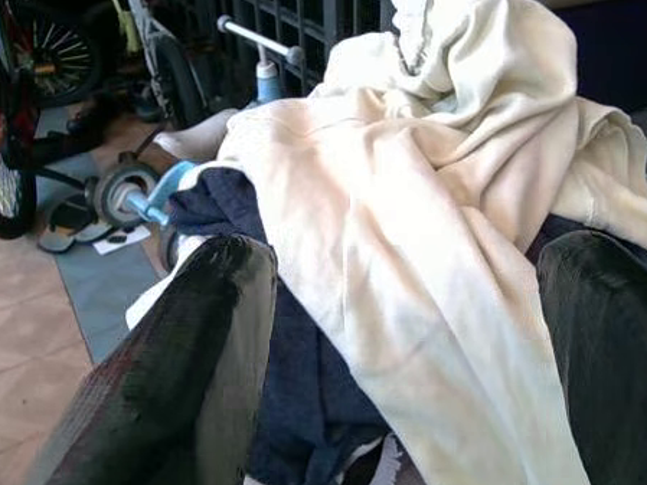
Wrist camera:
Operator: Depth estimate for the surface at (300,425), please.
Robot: Maybe 0.22 m.
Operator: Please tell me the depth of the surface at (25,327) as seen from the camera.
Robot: About 1.19 m.
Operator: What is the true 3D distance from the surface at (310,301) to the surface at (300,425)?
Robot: Around 0.05 m.
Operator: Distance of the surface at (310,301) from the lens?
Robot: Around 0.23 m.
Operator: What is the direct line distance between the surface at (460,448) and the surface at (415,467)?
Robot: roughly 0.02 m
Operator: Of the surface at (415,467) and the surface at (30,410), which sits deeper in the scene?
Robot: the surface at (30,410)
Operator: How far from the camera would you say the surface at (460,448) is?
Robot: That's 0.22 m.
